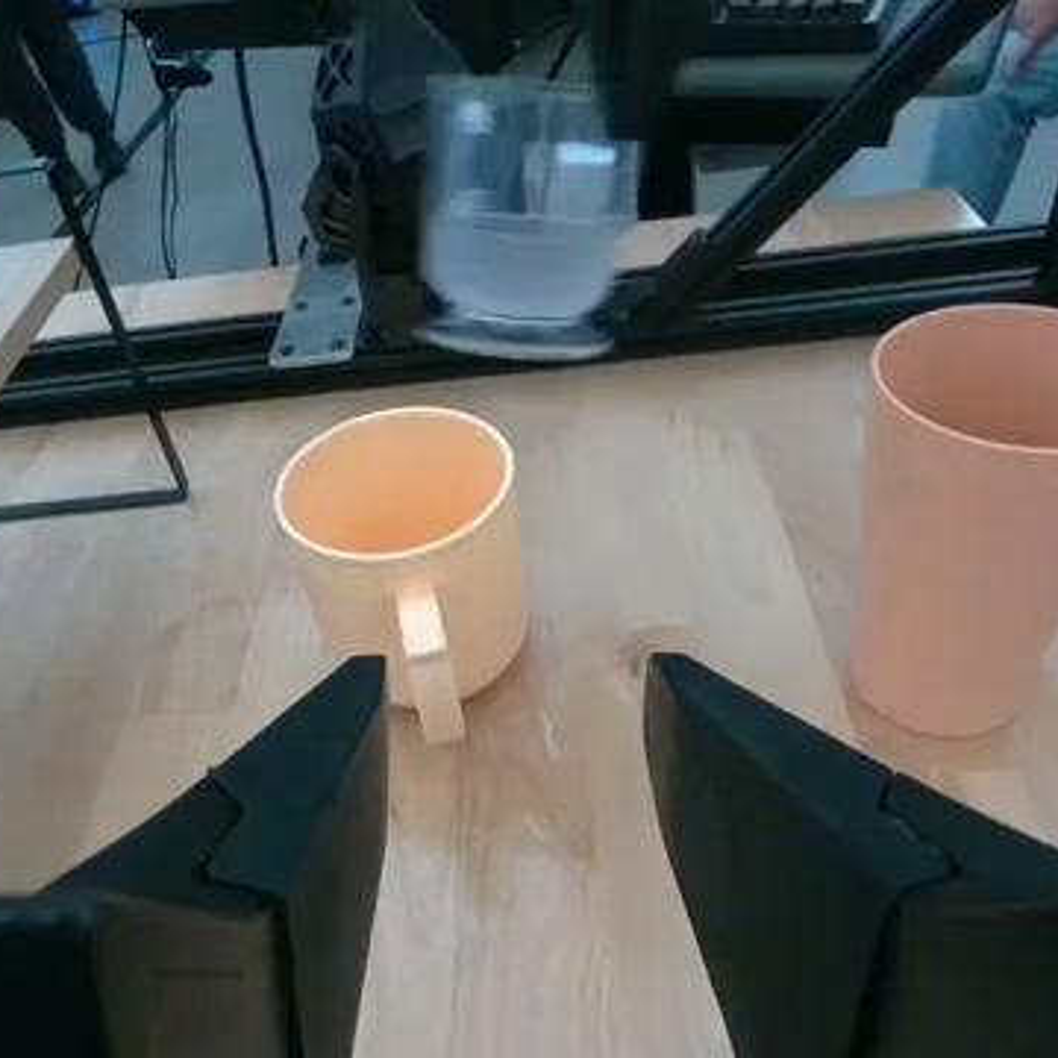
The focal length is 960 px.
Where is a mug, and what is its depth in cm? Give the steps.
Position in the image: (398, 489)
Edge pixels: (306, 586), (520, 566)
Size in the image = sqrt((520 - 306)^2 + (586 - 566)^2) = 215 px
Real size ≈ 7.6 cm
Distance from the camera = focal length * real size / size in the image = 960 * 7.6 / 215 = 33.9 cm
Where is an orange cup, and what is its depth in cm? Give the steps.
Position in the image: (1030, 398)
Edge pixels: (995, 727), (1034, 306)
Size in the image = sqrt((1034 - 995)^2 + (727 - 306)^2) = 423 px
Real size ≈ 13.9 cm
Distance from the camera = focal length * real size / size in the image = 960 * 13.9 / 423 = 31.5 cm
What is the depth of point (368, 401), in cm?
54.7
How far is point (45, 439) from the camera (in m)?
0.571
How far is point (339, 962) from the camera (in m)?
0.078
